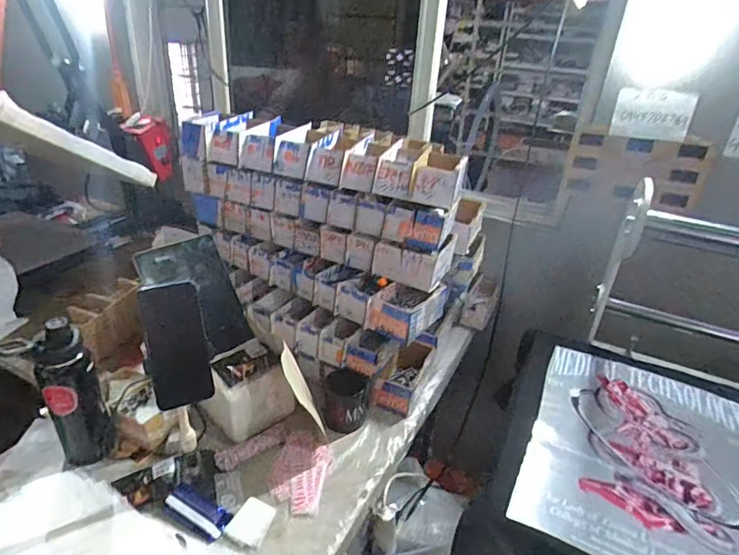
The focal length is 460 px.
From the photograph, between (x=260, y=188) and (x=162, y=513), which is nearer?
(x=162, y=513)

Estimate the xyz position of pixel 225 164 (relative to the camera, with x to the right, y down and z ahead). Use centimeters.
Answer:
(-33.3, -26.0, 107.3)

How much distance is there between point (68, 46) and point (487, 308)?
1.515 meters

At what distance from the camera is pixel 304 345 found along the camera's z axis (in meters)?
1.021

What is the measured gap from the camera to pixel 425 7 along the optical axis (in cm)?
121.3

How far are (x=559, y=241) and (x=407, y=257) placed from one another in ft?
1.955

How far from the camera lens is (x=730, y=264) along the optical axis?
0.850 m

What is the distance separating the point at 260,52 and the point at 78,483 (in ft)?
5.890

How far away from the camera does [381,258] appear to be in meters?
1.008

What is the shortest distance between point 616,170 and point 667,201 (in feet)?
0.464

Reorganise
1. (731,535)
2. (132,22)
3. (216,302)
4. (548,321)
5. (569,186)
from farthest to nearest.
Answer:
(132,22) > (548,321) > (569,186) > (216,302) > (731,535)

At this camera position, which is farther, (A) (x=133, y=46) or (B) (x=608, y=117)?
(A) (x=133, y=46)

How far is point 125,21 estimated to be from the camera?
1692 mm

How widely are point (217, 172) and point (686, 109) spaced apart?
1077 millimetres

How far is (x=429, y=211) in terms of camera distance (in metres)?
0.952

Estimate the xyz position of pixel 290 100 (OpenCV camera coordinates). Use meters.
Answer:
(-0.361, -0.812, 2.127)

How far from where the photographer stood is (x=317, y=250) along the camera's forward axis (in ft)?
3.470

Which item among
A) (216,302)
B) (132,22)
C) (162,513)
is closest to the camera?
(162,513)

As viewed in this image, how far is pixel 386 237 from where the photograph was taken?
99.3cm

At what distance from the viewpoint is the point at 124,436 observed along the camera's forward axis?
0.892 meters

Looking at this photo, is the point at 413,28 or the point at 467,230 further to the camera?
the point at 413,28

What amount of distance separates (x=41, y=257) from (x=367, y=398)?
1043 millimetres

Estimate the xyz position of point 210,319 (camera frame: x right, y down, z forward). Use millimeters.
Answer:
(-349, 91, 1018)
